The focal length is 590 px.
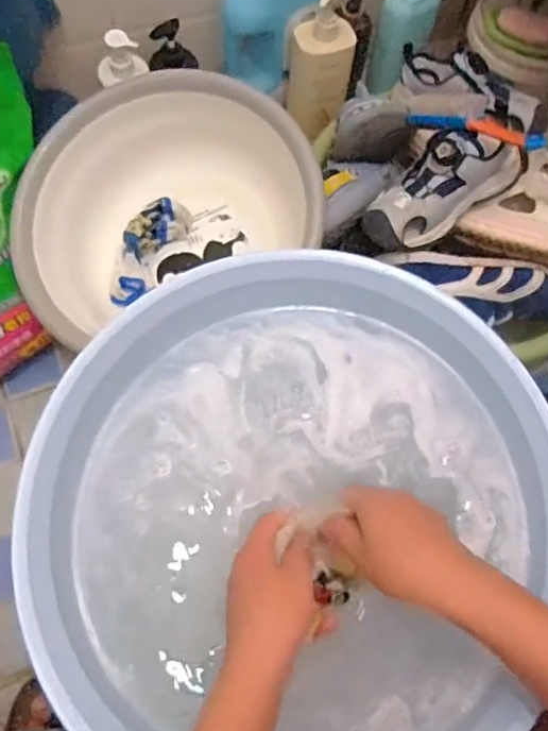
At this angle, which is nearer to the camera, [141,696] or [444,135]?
[141,696]

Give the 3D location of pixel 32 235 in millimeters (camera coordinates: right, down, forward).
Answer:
(-277, -150, 688)

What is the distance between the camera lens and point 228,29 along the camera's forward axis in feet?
2.546

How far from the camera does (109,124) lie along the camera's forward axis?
2.333 ft

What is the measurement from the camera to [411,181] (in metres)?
0.618

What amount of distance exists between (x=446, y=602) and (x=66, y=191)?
60.7cm

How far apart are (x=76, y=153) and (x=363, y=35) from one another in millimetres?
460

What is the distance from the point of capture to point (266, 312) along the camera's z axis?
534 millimetres

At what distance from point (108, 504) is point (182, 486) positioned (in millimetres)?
55

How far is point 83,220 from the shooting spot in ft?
2.407

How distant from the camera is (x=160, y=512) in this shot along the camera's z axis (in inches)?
18.36

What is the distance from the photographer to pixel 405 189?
0.617 m

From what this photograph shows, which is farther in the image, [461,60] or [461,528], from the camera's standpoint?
[461,60]

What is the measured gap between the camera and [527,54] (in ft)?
2.613

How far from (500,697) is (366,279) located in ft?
1.040

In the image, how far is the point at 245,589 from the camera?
0.408m

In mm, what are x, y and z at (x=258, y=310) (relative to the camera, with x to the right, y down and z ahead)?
(-14, -50, 533)

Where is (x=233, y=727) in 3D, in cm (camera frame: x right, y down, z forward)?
(-2.1, 19.3, 33.8)

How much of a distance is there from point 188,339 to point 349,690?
0.294 m

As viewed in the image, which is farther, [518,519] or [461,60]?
[461,60]

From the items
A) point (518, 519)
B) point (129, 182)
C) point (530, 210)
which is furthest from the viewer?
point (129, 182)

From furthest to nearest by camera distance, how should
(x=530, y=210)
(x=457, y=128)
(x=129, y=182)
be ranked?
(x=129, y=182) → (x=530, y=210) → (x=457, y=128)

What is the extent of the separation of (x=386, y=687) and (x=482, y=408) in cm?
22.1
